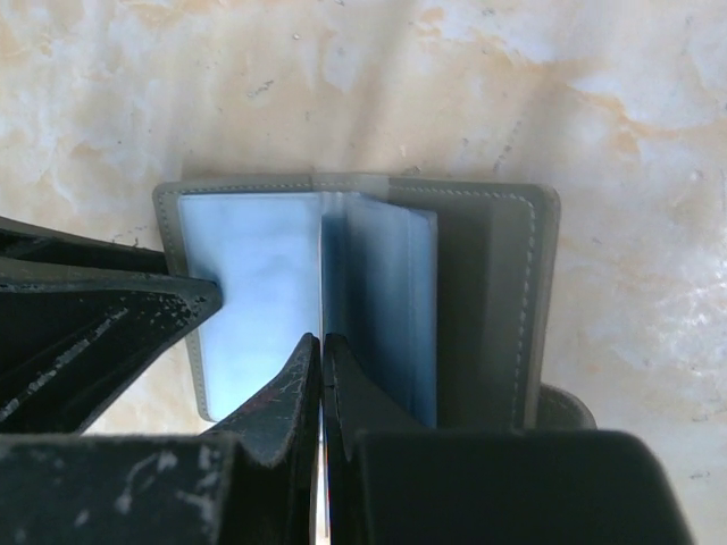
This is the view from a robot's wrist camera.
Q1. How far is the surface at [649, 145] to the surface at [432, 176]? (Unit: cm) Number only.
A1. 5.9

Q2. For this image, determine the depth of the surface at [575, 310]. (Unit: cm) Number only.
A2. 14.8

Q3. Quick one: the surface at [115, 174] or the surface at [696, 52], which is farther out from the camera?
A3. surface at [115, 174]

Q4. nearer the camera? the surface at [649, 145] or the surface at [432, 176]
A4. surface at [649, 145]

